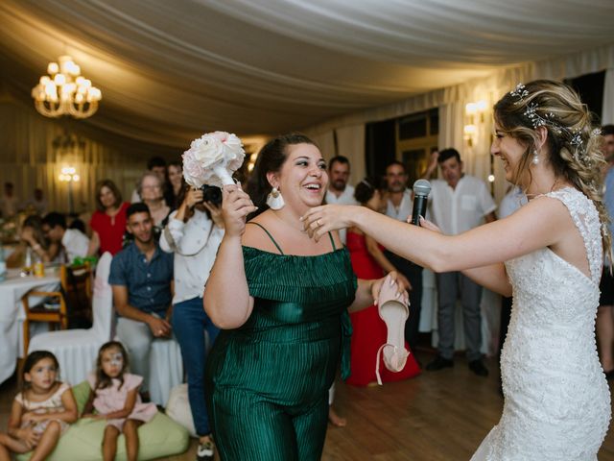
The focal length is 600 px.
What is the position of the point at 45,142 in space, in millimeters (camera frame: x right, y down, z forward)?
(-6563, -2204, 15148)

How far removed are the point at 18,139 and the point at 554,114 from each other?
1560cm

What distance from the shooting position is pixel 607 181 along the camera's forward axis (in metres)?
4.54

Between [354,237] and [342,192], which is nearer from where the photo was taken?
[354,237]

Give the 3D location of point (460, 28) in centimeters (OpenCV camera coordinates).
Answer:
(106, -139, 416)

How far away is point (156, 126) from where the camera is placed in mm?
10109

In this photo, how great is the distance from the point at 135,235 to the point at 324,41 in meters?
2.08

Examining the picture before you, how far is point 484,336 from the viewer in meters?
5.56

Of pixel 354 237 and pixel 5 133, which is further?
pixel 5 133

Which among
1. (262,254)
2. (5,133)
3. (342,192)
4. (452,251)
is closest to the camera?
(452,251)

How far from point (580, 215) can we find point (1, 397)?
4.50 metres

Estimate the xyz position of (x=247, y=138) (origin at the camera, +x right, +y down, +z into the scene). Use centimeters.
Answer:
(-106, -165, 1089)

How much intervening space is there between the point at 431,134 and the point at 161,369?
16.1ft

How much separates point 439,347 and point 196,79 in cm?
378

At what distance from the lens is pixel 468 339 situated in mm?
5145

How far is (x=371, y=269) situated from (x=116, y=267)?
6.58 feet

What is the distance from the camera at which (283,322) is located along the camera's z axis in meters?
1.82

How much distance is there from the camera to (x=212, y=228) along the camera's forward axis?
3.68m

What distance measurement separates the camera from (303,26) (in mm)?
4406

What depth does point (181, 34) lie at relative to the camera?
5.06 metres

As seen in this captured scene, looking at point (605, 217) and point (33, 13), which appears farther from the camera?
point (33, 13)

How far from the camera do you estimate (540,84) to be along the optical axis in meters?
1.64

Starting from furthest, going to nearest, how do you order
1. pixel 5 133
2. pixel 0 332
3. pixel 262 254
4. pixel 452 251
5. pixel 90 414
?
pixel 5 133
pixel 0 332
pixel 90 414
pixel 262 254
pixel 452 251
